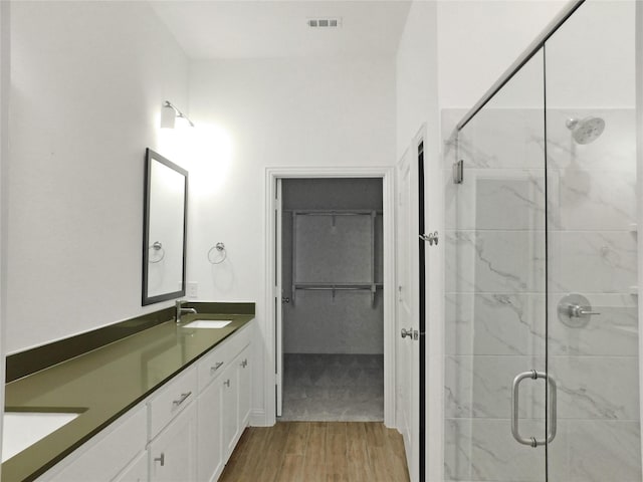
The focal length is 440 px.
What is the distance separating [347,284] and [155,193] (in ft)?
10.7

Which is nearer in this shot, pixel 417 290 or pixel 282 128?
pixel 417 290

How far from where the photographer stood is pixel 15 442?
1302 millimetres

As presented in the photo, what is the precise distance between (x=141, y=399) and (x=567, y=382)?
51.9 inches

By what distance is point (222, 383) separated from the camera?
2609 millimetres

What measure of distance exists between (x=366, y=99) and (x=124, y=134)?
1.87 m

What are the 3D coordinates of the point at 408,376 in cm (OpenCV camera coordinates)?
(55, 85, 276)

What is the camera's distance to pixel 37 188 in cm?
179

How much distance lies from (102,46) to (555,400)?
2.54 meters

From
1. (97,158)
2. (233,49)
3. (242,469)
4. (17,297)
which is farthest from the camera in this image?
(233,49)

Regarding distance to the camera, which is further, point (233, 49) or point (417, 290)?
point (233, 49)

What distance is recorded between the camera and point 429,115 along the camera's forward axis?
217 centimetres

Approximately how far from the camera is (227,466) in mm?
2783

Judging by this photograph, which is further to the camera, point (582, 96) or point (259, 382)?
point (259, 382)

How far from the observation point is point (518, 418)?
4.75 ft

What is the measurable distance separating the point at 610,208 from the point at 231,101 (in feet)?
10.3

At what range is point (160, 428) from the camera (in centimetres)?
171

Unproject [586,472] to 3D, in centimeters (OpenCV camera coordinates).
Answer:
(63, 55, 104)

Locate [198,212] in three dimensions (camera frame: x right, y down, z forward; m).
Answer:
(-0.99, -0.23, 3.52)

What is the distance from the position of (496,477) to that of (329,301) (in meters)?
4.14

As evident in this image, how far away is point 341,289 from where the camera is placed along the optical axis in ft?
18.6

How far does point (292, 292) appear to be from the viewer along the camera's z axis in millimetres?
5715

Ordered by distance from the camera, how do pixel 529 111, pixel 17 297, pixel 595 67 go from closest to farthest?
pixel 595 67 → pixel 529 111 → pixel 17 297
